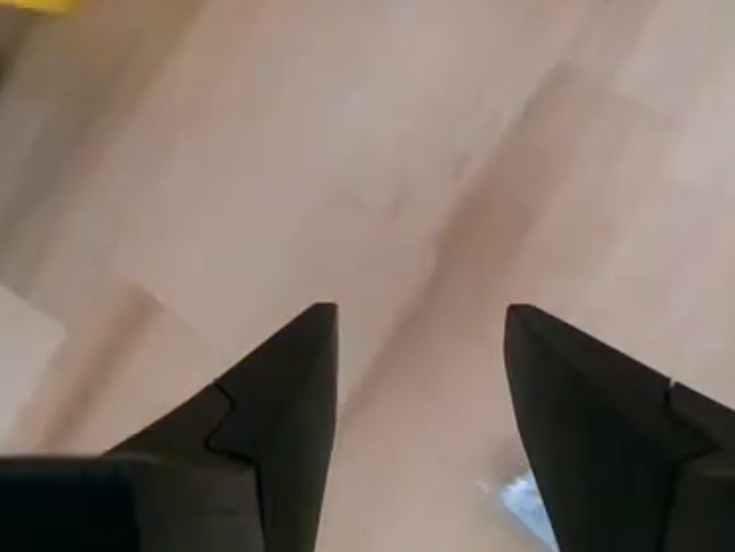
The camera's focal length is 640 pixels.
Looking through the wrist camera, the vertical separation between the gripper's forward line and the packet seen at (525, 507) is 10.1 cm down.
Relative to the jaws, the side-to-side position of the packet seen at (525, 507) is 4.1 cm right.
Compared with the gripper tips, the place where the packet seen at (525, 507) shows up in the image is lower.
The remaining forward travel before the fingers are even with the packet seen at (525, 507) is 6.7 cm.
